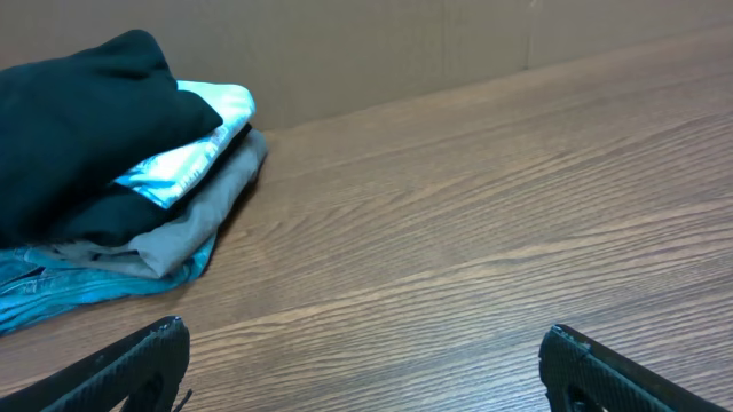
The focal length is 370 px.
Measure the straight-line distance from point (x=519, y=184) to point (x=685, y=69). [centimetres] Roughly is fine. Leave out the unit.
38
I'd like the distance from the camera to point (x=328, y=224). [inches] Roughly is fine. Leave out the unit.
15
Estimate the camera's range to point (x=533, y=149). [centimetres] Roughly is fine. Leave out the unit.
43
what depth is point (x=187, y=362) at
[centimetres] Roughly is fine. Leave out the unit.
10
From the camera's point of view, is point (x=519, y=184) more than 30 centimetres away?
yes
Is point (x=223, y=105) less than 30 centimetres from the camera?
no
